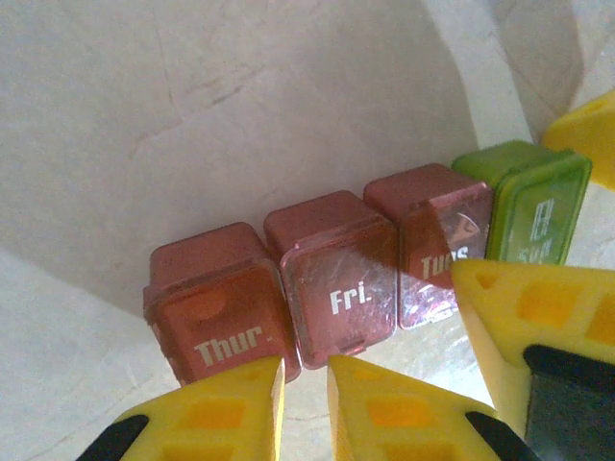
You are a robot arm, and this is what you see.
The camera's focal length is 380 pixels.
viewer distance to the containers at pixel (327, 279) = 9 centimetres.
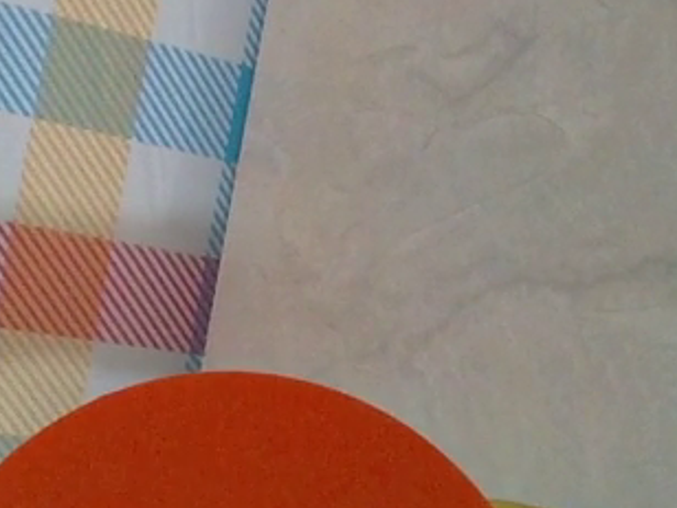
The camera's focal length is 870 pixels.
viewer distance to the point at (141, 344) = 74 centimetres.
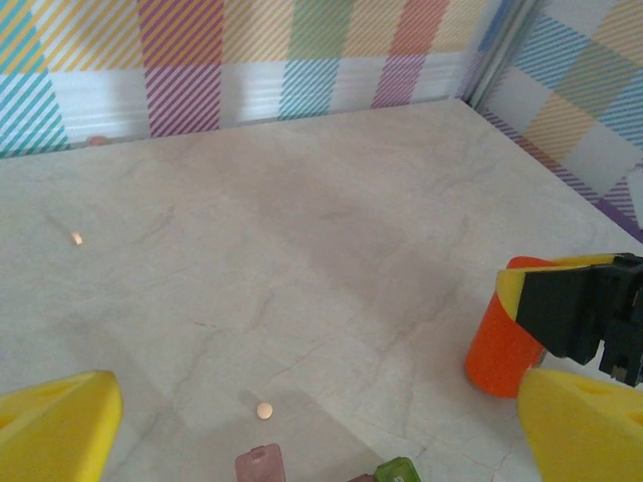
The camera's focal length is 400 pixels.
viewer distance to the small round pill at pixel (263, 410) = 29 centimetres.
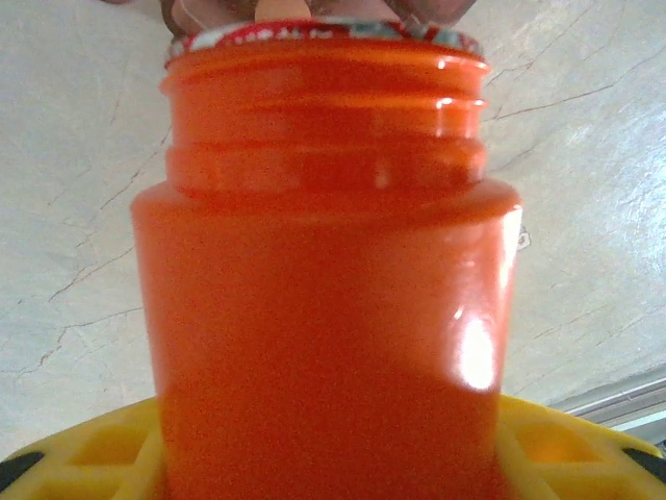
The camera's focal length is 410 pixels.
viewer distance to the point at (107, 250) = 12 centimetres.
